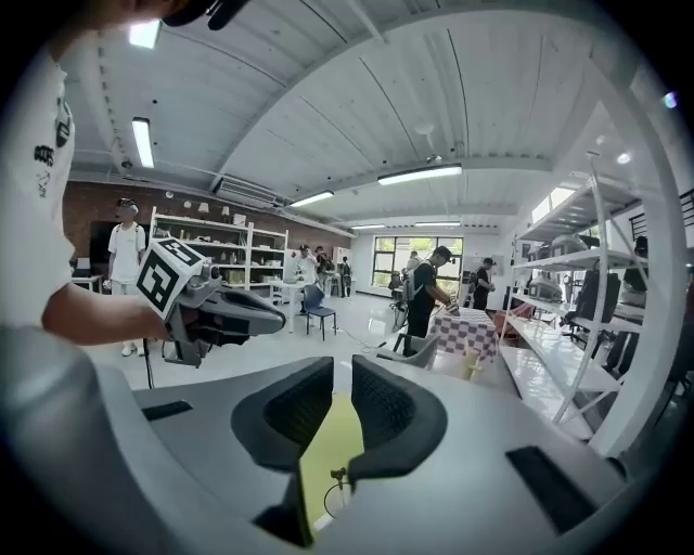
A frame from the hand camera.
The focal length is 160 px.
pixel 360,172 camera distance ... 2.71 m
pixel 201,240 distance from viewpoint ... 2.60 m
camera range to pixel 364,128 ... 1.62 m
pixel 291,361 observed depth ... 1.83 m
